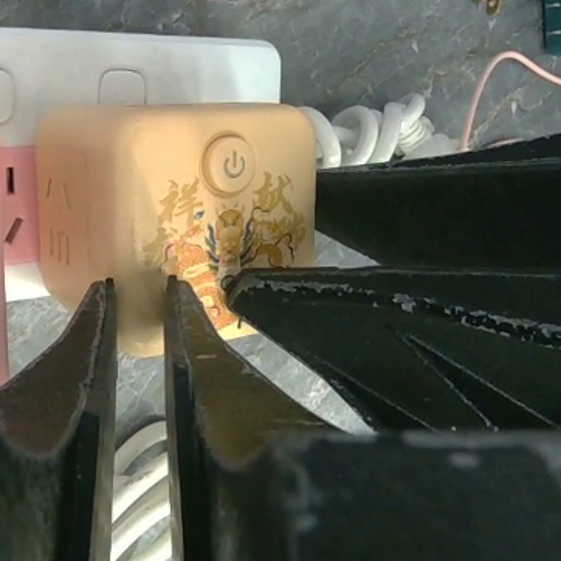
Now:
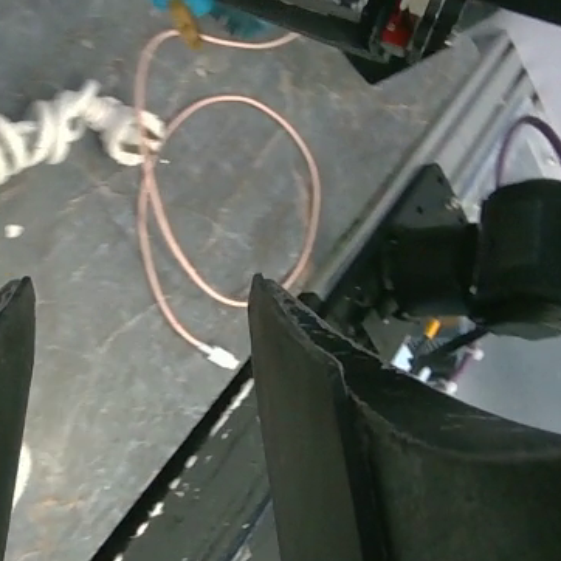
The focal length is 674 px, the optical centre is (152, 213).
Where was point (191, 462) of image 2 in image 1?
hidden
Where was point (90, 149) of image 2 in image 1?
hidden
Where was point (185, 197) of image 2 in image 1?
hidden
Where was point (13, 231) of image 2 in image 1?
hidden
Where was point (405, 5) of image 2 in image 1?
out of view
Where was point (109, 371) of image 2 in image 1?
hidden
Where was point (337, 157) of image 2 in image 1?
out of view
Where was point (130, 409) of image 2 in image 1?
hidden
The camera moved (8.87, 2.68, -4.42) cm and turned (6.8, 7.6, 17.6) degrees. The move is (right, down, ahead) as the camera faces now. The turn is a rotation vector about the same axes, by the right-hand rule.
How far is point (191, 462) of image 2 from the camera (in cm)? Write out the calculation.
Match in image 1: hidden, so can't triangulate
Depth ≈ 36.8 cm
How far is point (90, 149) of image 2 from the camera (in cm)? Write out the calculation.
Match in image 1: hidden, so can't triangulate
Depth ≈ 35.5 cm
